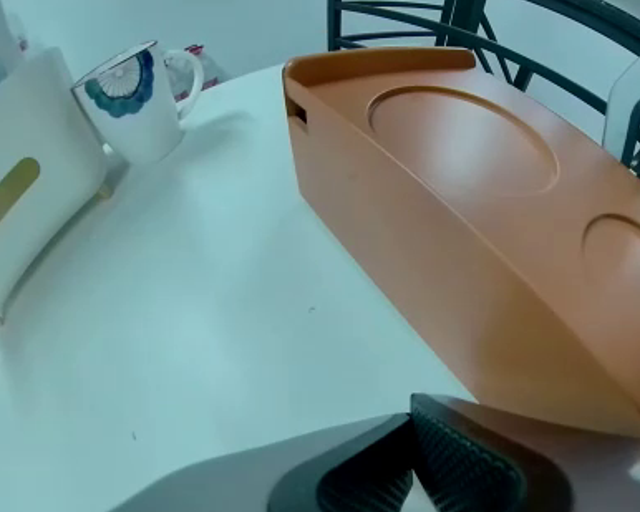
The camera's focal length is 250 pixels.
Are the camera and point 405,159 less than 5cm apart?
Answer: no
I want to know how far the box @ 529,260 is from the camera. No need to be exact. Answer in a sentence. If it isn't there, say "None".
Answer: The depth of the box @ 529,260 is 5cm.
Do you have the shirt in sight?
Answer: no
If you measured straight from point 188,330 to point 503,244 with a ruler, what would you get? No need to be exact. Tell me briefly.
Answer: Straight-line distance, point 188,330 to point 503,244: 15cm.
